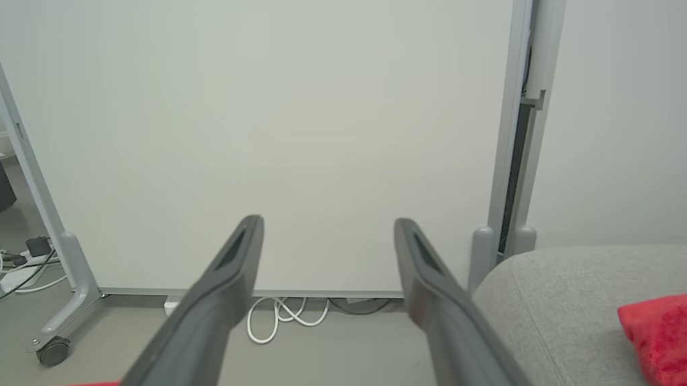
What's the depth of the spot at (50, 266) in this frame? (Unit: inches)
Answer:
Roughly 41.7 in.
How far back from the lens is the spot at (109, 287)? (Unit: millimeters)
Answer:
Roughly 816 mm.
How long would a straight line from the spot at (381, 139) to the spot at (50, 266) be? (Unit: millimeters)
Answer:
Roughly 1211 mm.
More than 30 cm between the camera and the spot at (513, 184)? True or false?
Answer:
True.
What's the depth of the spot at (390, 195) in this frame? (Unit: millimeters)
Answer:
Roughly 664 mm.
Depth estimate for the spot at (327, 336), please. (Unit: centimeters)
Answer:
Roughly 73.8 cm.
